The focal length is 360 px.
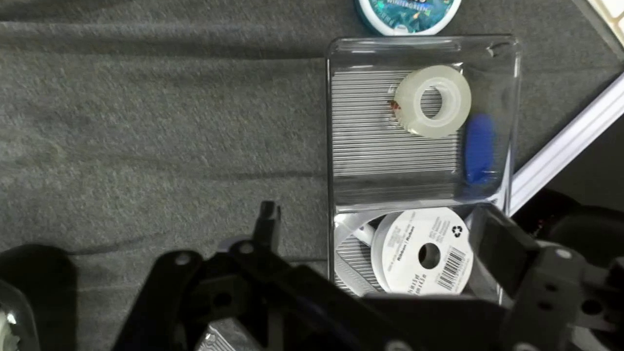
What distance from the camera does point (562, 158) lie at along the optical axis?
12.50 inches

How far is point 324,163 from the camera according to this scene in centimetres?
30.2

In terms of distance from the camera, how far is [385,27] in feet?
0.86

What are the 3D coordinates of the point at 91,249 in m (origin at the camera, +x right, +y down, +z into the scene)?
(-0.180, 0.059, 0.293)

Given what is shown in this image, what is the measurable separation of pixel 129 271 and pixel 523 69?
0.38 meters

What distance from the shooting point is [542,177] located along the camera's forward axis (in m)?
0.32

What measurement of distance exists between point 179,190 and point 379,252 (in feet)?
0.56

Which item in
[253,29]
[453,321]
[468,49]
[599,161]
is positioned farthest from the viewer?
[599,161]

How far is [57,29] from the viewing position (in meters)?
0.26

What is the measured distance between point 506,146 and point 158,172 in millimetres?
294

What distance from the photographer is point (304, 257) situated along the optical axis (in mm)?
317

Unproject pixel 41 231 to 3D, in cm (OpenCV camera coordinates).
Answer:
(-21.5, 4.3, 28.5)

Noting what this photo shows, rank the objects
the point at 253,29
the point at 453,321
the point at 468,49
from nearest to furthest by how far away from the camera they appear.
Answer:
the point at 453,321 < the point at 253,29 < the point at 468,49

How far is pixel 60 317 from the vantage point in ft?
0.89

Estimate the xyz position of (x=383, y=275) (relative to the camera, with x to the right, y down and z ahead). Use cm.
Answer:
(5.8, 8.1, 29.2)

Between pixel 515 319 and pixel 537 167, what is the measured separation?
0.29 metres

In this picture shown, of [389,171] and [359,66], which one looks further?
[389,171]

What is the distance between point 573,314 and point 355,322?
0.05m

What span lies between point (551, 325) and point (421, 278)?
23.1 centimetres

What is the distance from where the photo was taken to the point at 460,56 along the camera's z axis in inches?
11.57

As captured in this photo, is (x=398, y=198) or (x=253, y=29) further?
(x=398, y=198)

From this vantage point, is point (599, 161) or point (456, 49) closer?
point (456, 49)

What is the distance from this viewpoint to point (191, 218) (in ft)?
0.98
